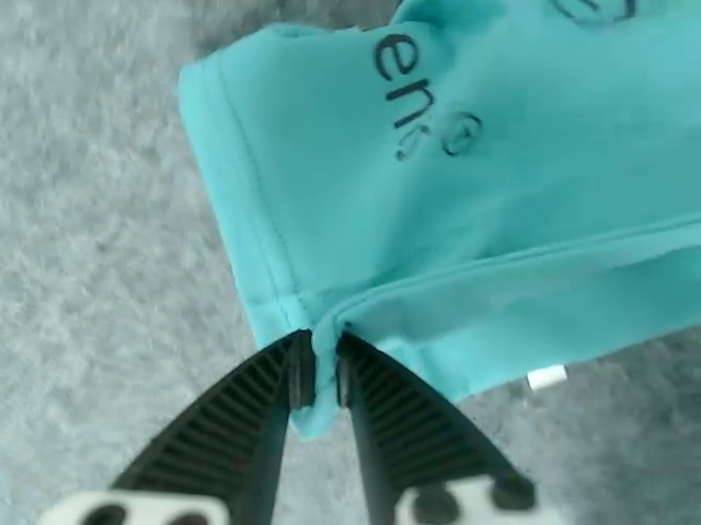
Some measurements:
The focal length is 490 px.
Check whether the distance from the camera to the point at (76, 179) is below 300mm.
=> yes
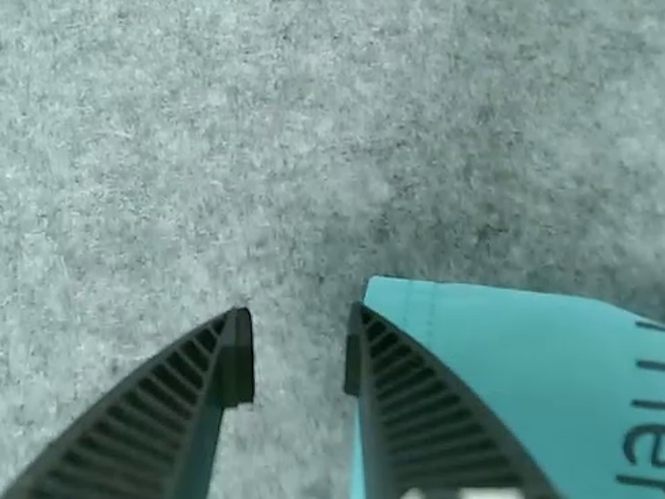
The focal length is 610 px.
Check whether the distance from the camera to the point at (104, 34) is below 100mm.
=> no
